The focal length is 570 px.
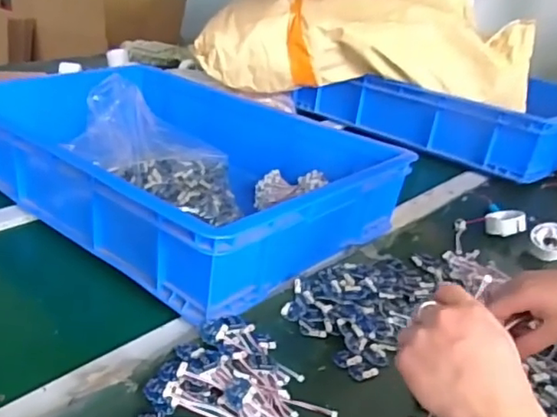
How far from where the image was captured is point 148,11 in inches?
87.37

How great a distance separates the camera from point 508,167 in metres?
1.124

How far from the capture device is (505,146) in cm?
111.6

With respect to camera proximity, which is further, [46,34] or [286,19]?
[46,34]

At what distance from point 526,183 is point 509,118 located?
12.4 cm

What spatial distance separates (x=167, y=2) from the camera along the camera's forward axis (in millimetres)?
2273

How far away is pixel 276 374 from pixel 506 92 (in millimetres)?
893

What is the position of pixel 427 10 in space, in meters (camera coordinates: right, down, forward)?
(0.273, -0.371, 1.183)

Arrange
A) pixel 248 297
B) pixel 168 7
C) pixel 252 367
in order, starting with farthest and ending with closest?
pixel 168 7
pixel 248 297
pixel 252 367

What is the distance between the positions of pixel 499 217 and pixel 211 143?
19.30 inches

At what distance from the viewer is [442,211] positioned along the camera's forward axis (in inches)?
39.19

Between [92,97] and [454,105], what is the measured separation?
2.240 feet

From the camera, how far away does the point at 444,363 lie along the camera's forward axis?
415mm

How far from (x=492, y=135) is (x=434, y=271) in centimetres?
42.8

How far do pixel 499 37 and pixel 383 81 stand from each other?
0.222 m

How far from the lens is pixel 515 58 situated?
1204 mm

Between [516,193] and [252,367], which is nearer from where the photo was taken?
[252,367]

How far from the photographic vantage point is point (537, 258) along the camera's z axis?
0.927 metres

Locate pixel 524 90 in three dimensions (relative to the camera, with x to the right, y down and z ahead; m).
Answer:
(0.470, -0.223, 1.227)

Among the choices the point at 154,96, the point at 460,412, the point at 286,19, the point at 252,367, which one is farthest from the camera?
the point at 286,19

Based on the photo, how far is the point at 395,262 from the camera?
799 mm

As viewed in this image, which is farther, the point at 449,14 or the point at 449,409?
the point at 449,14

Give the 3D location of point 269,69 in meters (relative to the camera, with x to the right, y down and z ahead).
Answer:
(-0.025, -0.286, 1.232)
